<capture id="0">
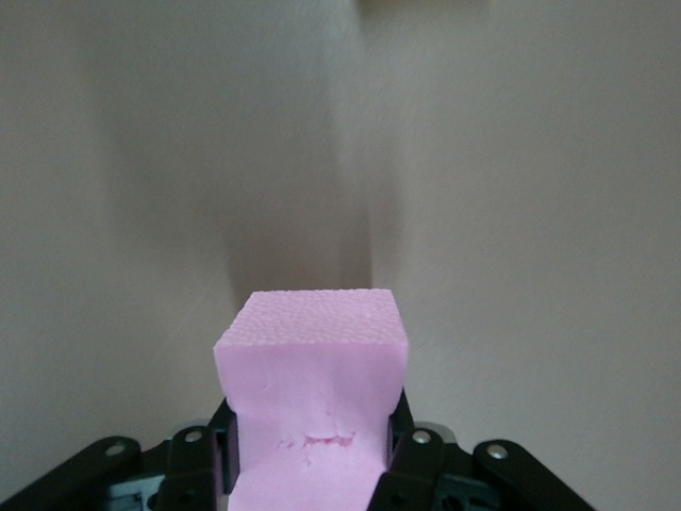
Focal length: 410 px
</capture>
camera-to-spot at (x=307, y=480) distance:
12.9 cm.
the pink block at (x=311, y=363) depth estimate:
12.1 cm.
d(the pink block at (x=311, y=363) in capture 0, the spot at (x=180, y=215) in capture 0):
12.3 cm.
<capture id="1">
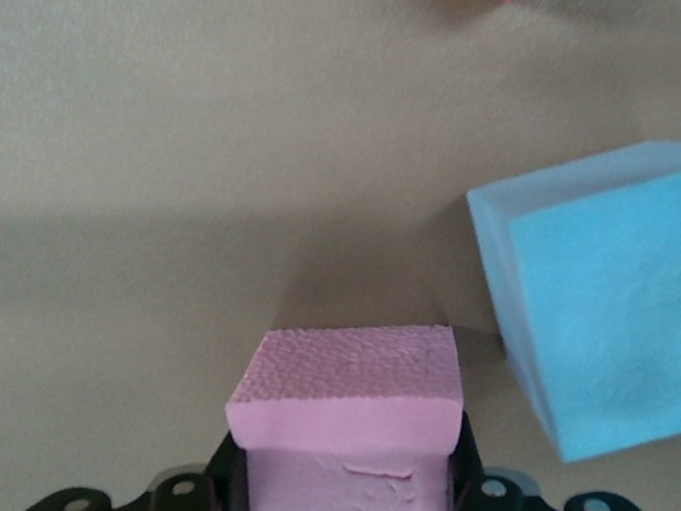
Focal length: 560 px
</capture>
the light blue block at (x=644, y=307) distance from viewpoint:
11.4 cm.
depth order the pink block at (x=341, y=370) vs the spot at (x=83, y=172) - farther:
The spot at (x=83, y=172).
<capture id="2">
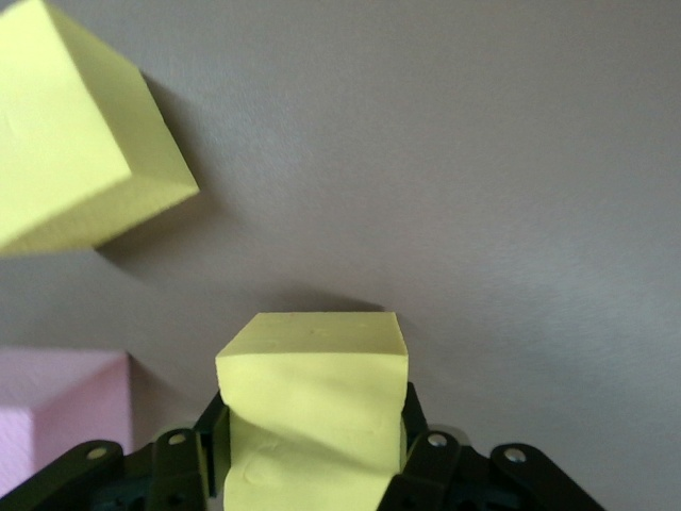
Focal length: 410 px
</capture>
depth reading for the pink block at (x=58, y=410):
15.0 cm.
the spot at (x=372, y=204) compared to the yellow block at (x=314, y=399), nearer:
The yellow block at (x=314, y=399).
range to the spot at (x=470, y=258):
19.2 cm.
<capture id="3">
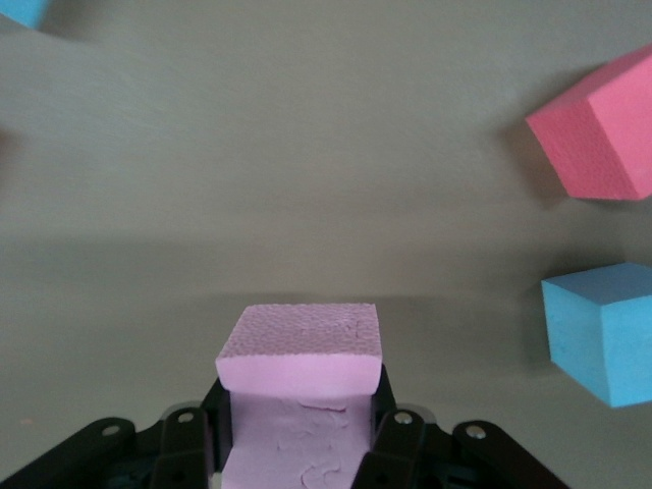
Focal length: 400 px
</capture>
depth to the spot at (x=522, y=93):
24.2 cm.
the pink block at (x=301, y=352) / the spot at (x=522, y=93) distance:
21.5 cm.
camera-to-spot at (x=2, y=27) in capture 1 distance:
17.2 cm.
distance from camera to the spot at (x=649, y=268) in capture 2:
19.2 cm.
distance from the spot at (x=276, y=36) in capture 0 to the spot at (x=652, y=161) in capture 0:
19.6 cm.
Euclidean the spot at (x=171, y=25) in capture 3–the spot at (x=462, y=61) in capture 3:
17.7 cm.
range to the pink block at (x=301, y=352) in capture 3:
13.1 cm.
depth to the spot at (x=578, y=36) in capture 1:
16.0 cm.
